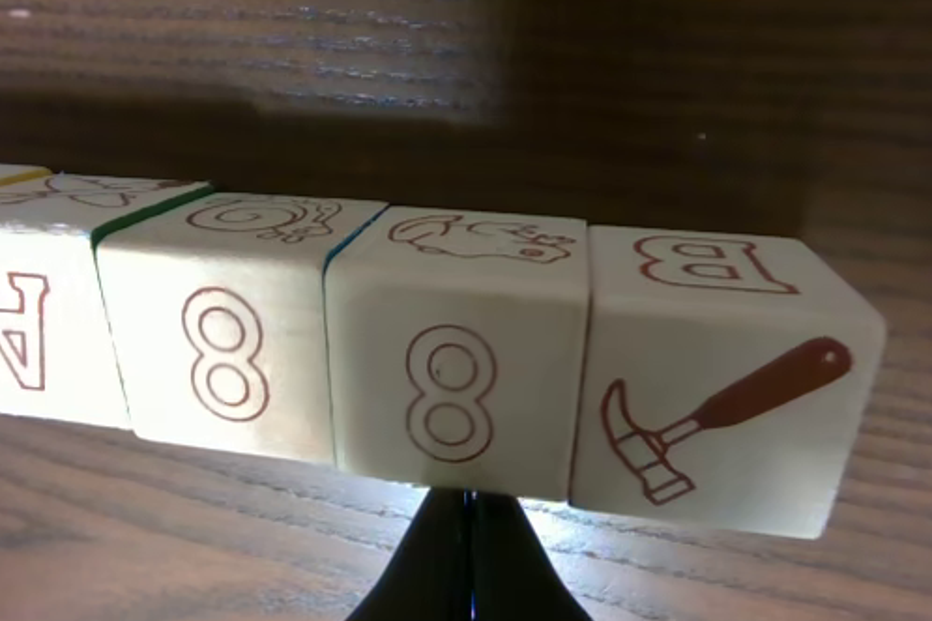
Estimate depth: the small whitish printed cube located at x=736, y=337. Measure in centimetres. -> 6.2
Would a ruler show the small whitish printed cube located at x=736, y=337 as wider than 1 cm? True or false? -> True.
Between the hammer located at x=815, y=361 and the small whitish printed cube located at x=736, y=337, what's the distance? Measure in centimetres. -> 0.8
